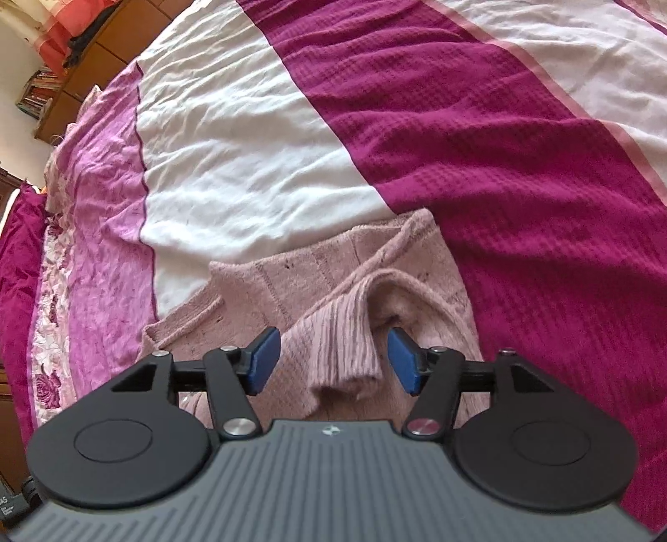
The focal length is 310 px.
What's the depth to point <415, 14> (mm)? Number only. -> 264
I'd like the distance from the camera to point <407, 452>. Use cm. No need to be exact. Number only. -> 5
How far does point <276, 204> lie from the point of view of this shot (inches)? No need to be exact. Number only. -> 11
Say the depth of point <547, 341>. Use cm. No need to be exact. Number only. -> 15
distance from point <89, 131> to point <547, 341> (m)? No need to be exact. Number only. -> 1.03
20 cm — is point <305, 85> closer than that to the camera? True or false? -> False.
